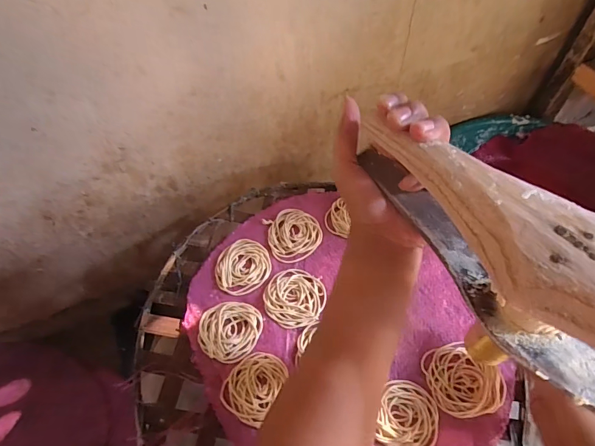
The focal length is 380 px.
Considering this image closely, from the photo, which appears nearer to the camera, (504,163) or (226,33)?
(226,33)

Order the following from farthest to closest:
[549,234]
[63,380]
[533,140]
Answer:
[533,140] > [63,380] > [549,234]

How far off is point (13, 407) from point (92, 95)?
56.6cm

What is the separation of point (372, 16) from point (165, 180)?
14.55 inches

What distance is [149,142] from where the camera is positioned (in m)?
0.502

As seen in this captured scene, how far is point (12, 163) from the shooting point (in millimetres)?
437

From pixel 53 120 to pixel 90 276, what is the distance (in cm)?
30.6

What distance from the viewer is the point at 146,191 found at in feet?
1.822

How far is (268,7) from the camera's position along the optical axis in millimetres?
446

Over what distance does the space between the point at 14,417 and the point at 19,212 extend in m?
0.384

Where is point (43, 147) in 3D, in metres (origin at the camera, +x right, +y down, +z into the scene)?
(-0.296, -0.087, 0.441)

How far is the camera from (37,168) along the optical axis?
456mm

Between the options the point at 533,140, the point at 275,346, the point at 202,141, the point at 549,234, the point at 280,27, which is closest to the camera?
the point at 549,234

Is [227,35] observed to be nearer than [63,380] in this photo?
Yes

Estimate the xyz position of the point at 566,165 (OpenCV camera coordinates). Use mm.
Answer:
(527, -112, 742)

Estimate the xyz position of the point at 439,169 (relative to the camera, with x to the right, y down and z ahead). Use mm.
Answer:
(86, -32, 228)

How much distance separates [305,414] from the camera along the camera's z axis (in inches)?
10.55

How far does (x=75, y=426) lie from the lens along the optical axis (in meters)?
0.630

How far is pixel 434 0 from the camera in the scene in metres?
0.534

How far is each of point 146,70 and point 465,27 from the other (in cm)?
48.2

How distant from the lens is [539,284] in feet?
0.593

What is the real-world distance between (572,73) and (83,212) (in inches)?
35.29
